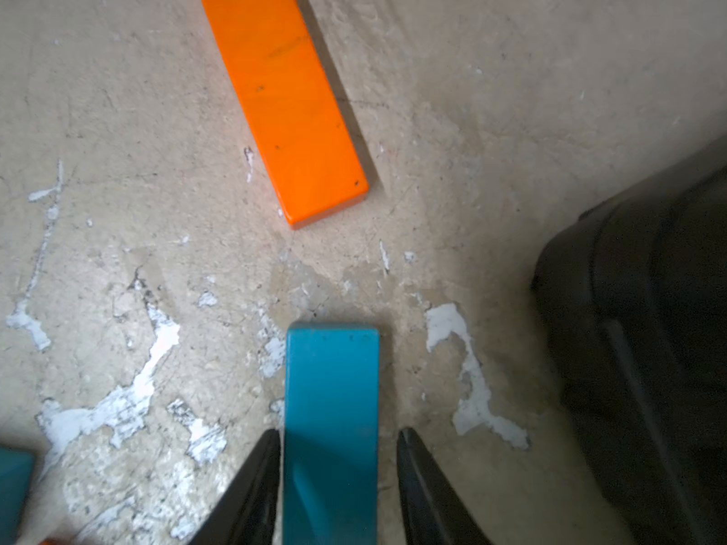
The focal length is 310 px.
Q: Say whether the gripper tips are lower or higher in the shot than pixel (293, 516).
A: higher
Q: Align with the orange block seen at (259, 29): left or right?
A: left
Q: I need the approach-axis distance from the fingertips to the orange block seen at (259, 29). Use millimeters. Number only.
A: 57
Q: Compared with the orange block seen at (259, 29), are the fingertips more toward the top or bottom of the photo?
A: bottom
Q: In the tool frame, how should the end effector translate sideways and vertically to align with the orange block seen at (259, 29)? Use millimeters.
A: left 26, up 109
